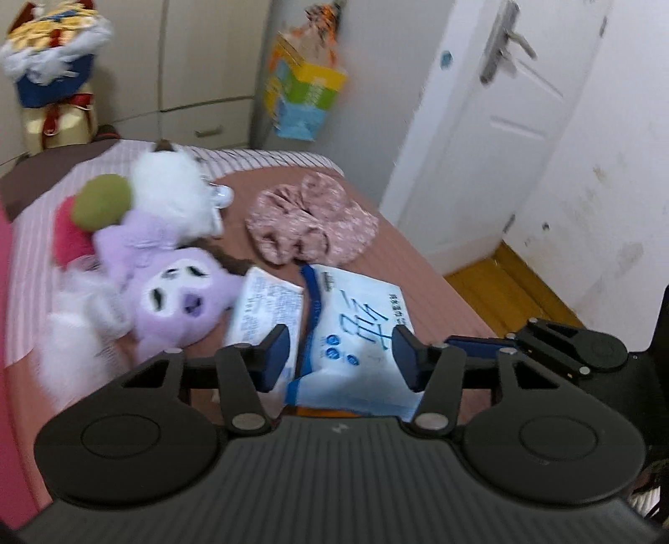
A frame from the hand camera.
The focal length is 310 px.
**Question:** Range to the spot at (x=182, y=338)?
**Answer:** 0.164 meters

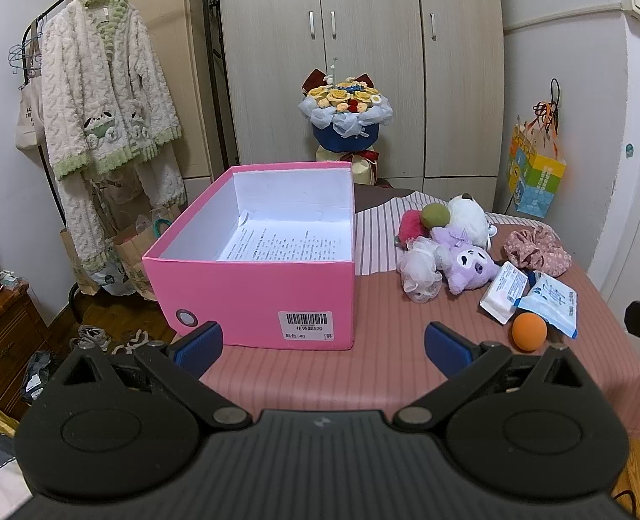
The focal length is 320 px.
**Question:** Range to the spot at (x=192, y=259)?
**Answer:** 0.376 meters

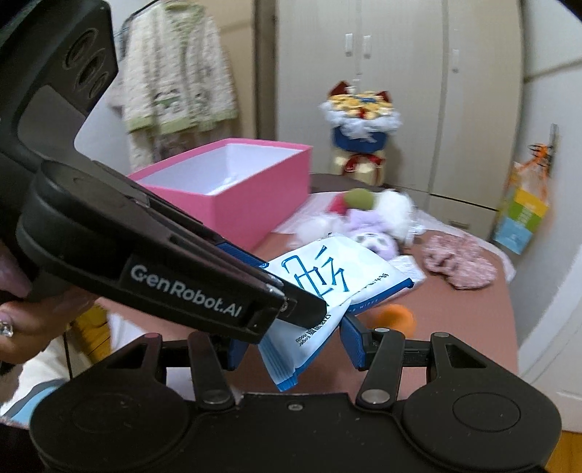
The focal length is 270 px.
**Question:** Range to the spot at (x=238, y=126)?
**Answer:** 1.301 meters

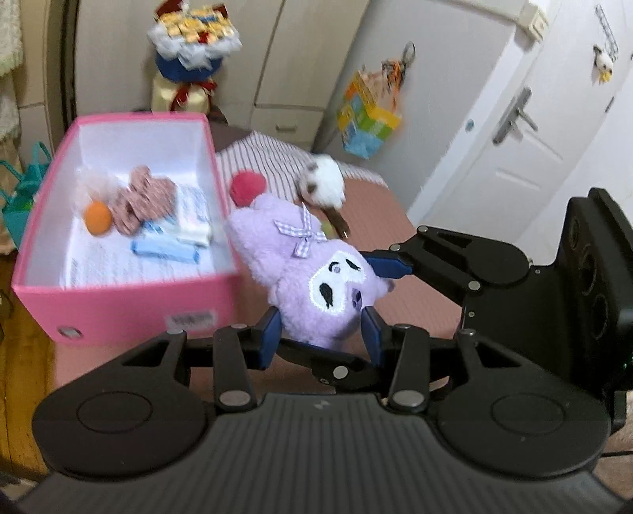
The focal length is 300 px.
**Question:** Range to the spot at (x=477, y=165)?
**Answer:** 0.843 meters

